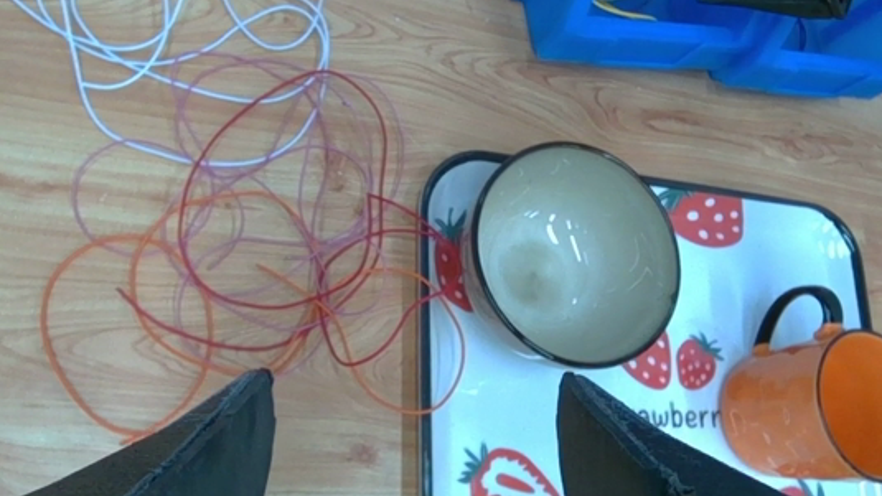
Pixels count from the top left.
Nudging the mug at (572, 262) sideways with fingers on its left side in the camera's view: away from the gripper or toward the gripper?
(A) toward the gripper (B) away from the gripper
(B) away from the gripper
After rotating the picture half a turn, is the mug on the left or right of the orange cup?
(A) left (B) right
(B) right
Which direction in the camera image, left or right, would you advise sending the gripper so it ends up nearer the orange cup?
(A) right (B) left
(A) right
